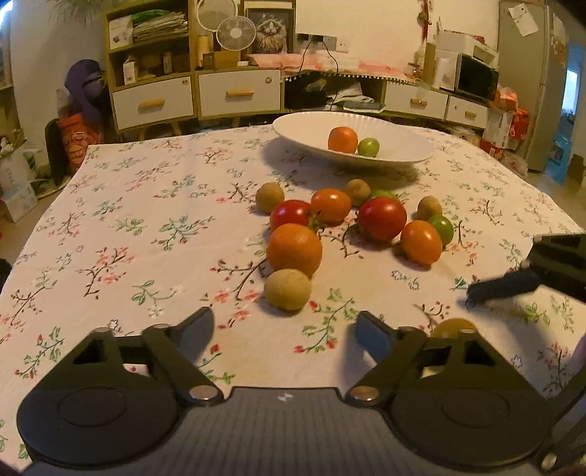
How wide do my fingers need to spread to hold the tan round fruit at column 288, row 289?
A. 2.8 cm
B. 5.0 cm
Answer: A.
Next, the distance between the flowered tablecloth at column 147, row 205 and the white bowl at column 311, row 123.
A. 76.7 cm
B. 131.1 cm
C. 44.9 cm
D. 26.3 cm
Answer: D.
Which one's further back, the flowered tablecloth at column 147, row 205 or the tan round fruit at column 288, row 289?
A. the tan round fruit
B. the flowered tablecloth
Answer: B.
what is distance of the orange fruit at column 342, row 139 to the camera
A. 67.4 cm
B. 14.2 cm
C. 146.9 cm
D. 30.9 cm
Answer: D.
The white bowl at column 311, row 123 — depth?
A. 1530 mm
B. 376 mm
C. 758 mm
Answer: B.
